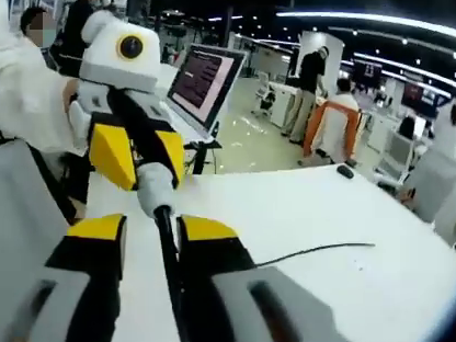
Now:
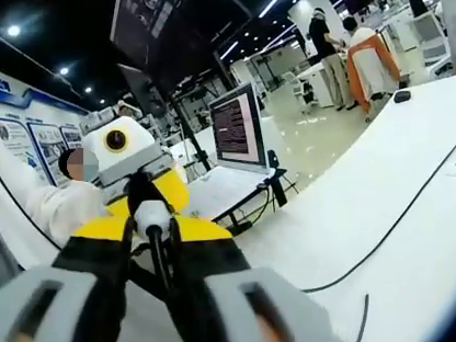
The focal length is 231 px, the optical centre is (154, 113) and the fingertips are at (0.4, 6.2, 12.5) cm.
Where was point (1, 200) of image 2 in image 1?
out of view
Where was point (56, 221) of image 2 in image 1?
out of view
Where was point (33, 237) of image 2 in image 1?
out of view
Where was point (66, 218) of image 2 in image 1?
[8, 82]
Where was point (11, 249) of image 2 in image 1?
out of view
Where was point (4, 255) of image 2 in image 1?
out of view
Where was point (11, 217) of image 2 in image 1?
out of view
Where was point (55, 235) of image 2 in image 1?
out of view
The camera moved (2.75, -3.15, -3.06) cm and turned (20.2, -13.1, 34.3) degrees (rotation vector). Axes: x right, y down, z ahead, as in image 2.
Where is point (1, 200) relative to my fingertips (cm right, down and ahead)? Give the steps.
Same point in image 1: out of view, so can't triangulate
Depth by eye ≈ 25.6 cm
Right of the camera ≈ -21.3 cm
Down from the camera ≈ 12.1 cm
From the fingertips = (right, down, depth) − fingertips = (-21.3, 12.1, 25.6) − (0.4, 6.2, 12.5) = (-21.7, 5.9, 13.1) cm
Between the fingers? no
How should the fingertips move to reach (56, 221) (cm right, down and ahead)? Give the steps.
Same point in image 1: out of view, so can't triangulate
Depth by eye ≈ 29.6 cm
Right of the camera ≈ -14.6 cm
Down from the camera ≈ 16.2 cm
From the fingertips = (right, down, depth) − fingertips = (-14.6, 16.2, 29.6) − (0.4, 6.2, 12.5) = (-15.0, 10.0, 17.1) cm
Between the fingers? no
